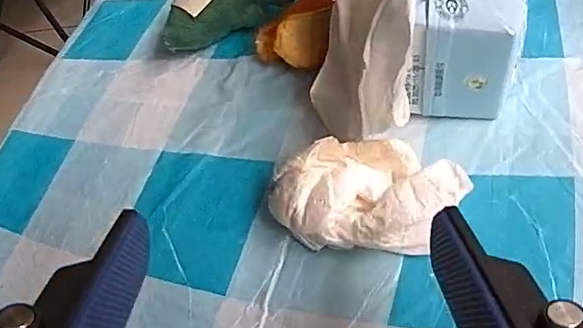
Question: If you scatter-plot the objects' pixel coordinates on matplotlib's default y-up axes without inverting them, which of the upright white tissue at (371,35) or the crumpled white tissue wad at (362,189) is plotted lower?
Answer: the upright white tissue

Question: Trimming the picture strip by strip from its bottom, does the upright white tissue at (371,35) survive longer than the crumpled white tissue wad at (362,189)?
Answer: yes

